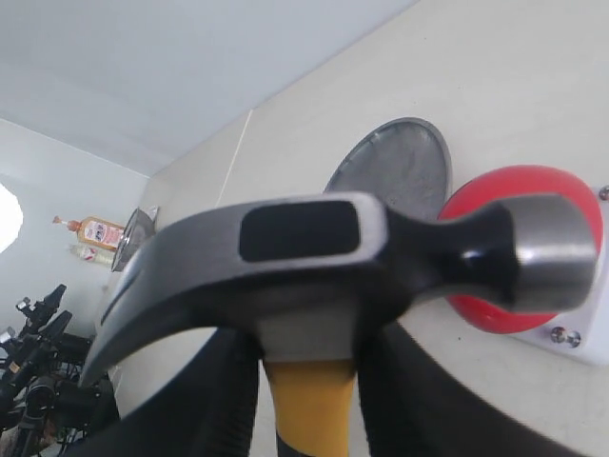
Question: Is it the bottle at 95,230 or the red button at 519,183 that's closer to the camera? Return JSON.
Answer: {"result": "red button"}

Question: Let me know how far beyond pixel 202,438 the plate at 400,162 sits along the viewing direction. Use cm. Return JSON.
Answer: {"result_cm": 37.0}

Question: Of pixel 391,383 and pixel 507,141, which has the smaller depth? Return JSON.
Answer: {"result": "pixel 391,383"}

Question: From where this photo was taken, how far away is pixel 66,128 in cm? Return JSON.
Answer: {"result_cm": 177.7}

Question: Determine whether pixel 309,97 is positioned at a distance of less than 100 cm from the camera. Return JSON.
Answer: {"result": true}

